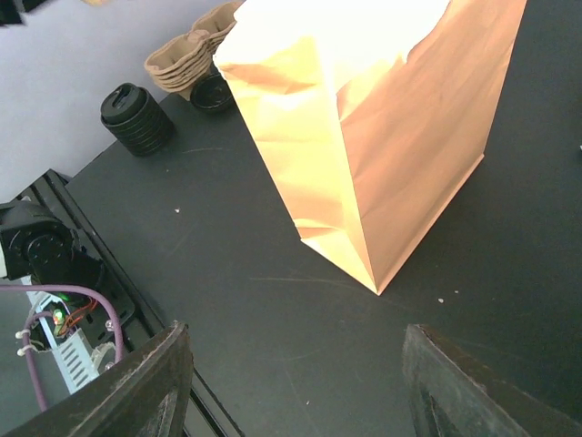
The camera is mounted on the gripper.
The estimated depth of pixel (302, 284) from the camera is 401 mm.
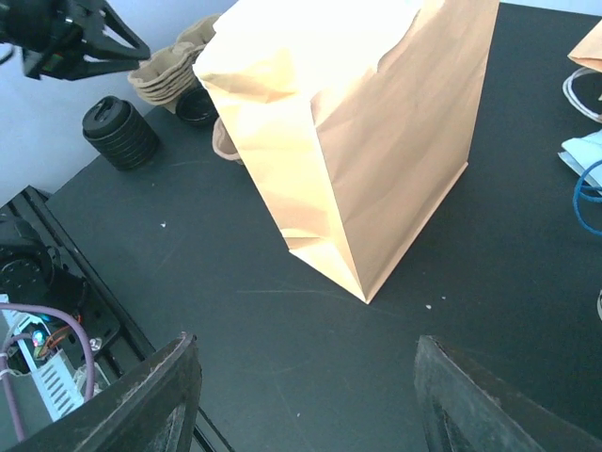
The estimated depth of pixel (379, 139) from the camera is 218 mm.
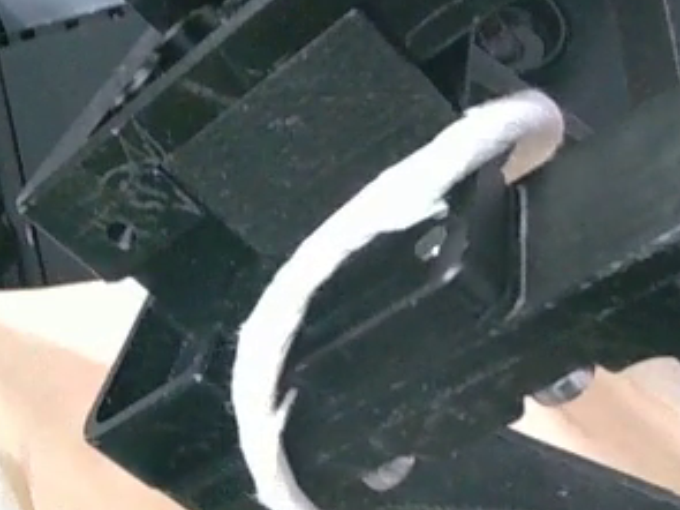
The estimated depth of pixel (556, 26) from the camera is 573 mm.
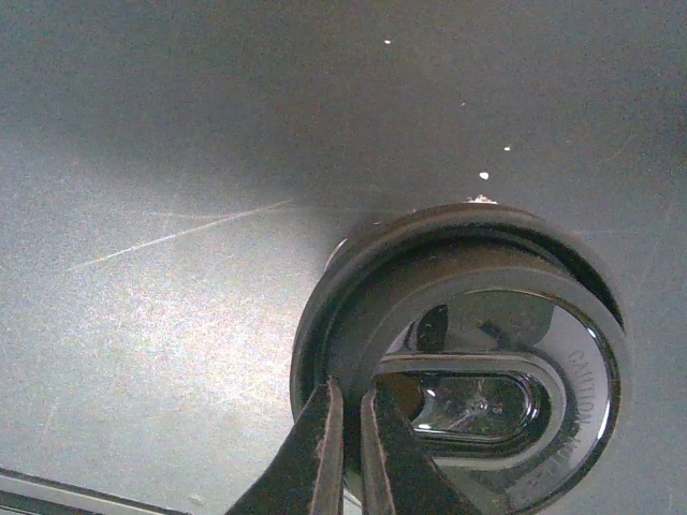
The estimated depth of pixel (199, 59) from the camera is 191 mm.
